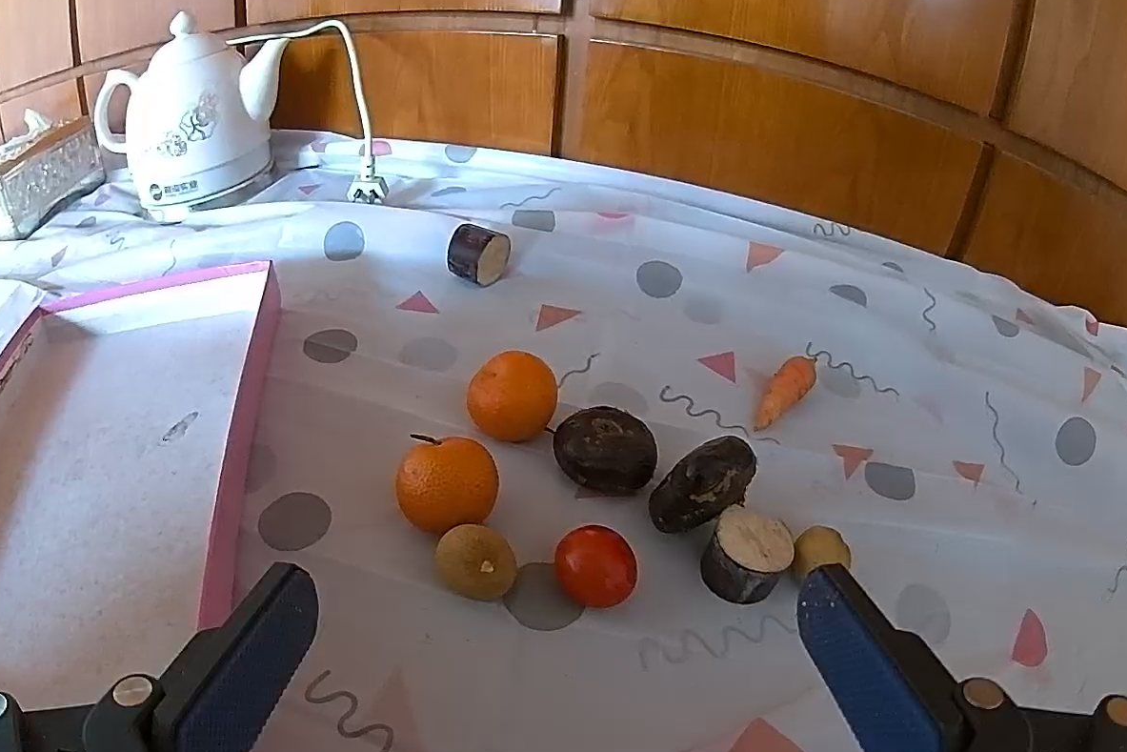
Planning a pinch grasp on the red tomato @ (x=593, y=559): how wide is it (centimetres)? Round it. Approximately 3 centimetres
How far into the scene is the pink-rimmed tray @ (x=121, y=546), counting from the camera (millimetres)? Approximately 188 millimetres
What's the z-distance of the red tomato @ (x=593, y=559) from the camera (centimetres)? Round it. Approximately 20 centimetres
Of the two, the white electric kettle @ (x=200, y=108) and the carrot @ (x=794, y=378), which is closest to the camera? The carrot
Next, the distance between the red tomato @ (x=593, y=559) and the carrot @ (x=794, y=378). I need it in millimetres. Approximately 171 millimetres
